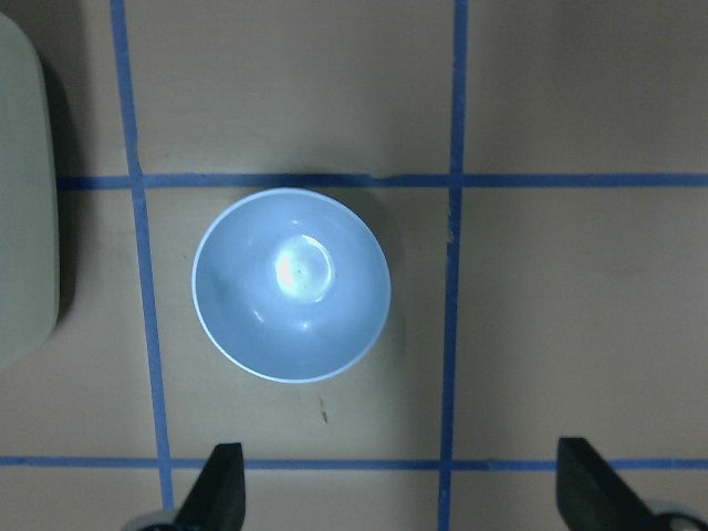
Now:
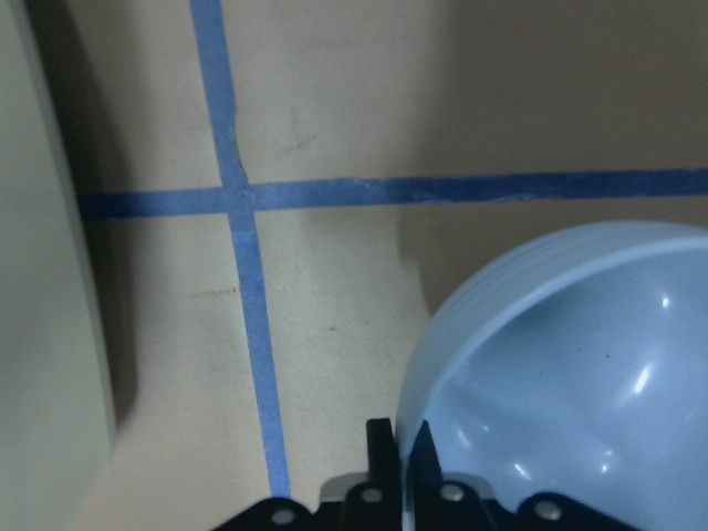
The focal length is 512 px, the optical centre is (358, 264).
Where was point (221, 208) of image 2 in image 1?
[128, 186]
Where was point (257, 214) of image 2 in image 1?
[146, 189]
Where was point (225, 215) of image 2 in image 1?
[129, 190]
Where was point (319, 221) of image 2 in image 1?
[177, 195]
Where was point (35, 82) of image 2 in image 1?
[45, 118]
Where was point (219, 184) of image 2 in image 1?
[127, 173]
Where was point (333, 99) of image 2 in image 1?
[183, 135]
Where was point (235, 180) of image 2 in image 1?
[135, 172]
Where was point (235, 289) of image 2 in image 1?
[132, 231]
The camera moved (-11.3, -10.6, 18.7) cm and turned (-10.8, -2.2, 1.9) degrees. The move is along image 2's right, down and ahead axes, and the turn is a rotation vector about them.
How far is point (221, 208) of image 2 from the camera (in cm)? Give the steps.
Match in image 1: (128, 186)
Lens distortion: small
With the camera's turn undone = (128, 186) rotated by (10.8, 2.2, -1.9) degrees = (137, 93)
Disparity in y = 93 - 208 = -115 px
Pixels from centre = 93 - 264 = -171 px
Depth = (focal length × move down - pixels from centre × move ahead) / disparity = (512 × (-10.6) - (-171) × 18.7) / (-115) = (-5427.2 - (-3197.7)) / (-115) = -2229.5 / (-115) = 19.4 cm
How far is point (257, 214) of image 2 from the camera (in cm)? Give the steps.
Match in image 1: (146, 189)
Lens distortion: small
With the camera's turn undone = (146, 189) rotated by (10.8, 2.2, -1.9) degrees = (156, 96)
Disparity in y = 96 - 214 = -118 px
Pixels from centre = 96 - 264 = -168 px
Depth = (focal length × move down - pixels from centre × move ahead) / disparity = (512 × (-10.6) - (-168) × 18.7) / (-118) = (-5427.2 - (-3141.6)) / (-118) = -2285.6 / (-118) = 19.4 cm
